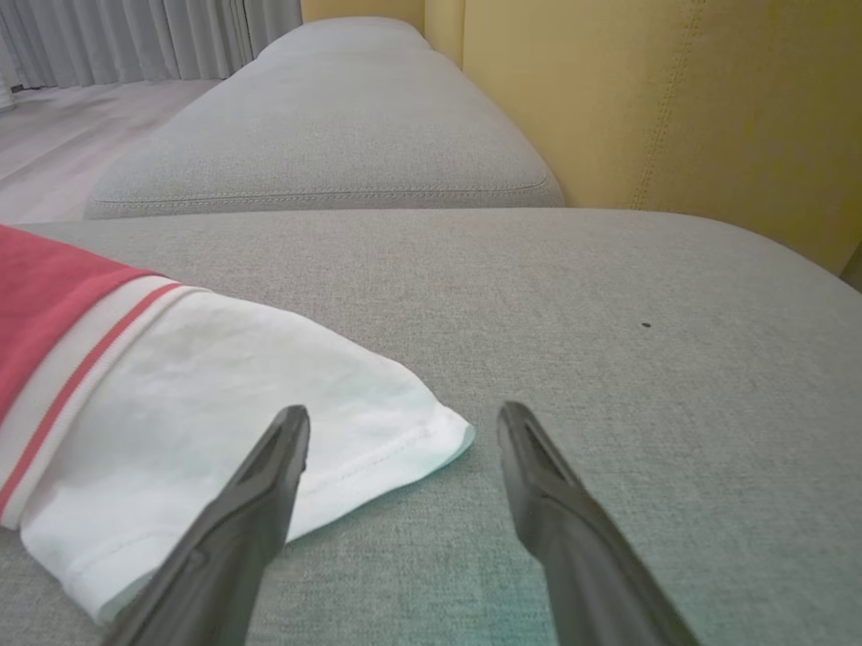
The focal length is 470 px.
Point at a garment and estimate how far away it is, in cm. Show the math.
Position in the image: (37, 382)
Edges: (50, 572), (145, 272)
Apparent span = √((145 - 50)² + (572 - 272)²) = 315 px
Real span ≈ 9.9 cm
Depth = focal length × real span / apparent span = 470 × 9.9 / 315 = 14.8 cm
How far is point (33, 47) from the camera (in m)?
2.915
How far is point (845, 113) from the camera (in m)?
0.411
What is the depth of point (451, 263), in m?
0.267
